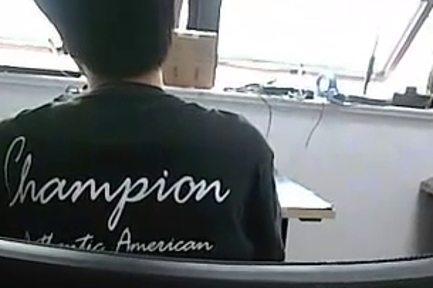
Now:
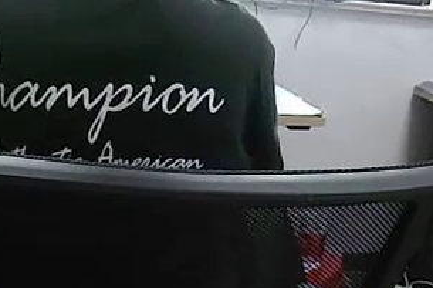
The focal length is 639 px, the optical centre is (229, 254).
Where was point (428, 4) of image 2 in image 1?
[431, 108]
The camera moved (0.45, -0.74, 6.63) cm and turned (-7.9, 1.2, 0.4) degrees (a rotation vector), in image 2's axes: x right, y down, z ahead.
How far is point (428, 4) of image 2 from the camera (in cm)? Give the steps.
Match in image 1: (431, 108)
Lens distortion: small
Corrected for the turn = (431, 108) rotated by (7.9, -1.2, -0.4) degrees = (423, 12)
Disparity in y = 12 - 4 = 8 px, too small to triangulate
Estimated depth: about 204.5 cm
